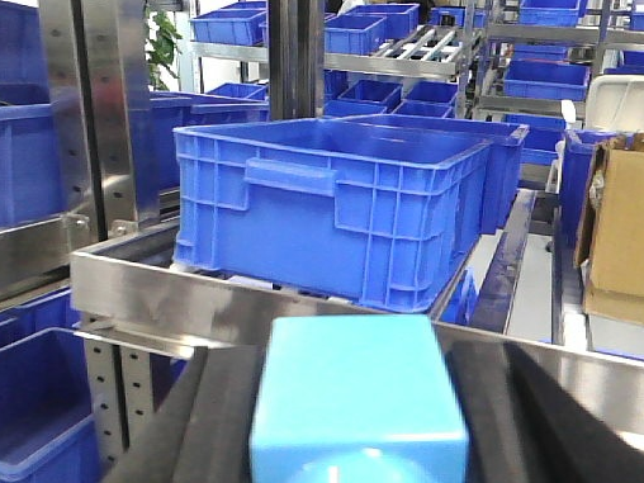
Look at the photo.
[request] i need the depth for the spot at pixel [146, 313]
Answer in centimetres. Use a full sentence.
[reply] Seen from the camera, the spot at pixel [146, 313] lies at a depth of 67 centimetres.
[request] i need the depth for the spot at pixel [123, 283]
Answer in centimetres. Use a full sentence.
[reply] Seen from the camera, the spot at pixel [123, 283] lies at a depth of 67 centimetres.
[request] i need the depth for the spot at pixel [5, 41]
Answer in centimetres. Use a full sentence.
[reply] Seen from the camera, the spot at pixel [5, 41] lies at a depth of 131 centimetres.
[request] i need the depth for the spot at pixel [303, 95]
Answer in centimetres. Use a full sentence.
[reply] Seen from the camera, the spot at pixel [303, 95] lies at a depth of 137 centimetres.
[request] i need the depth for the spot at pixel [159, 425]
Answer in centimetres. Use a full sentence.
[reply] Seen from the camera, the spot at pixel [159, 425] lies at a depth of 9 centimetres.
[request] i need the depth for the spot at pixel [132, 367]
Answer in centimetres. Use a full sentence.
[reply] Seen from the camera, the spot at pixel [132, 367] lies at a depth of 87 centimetres.
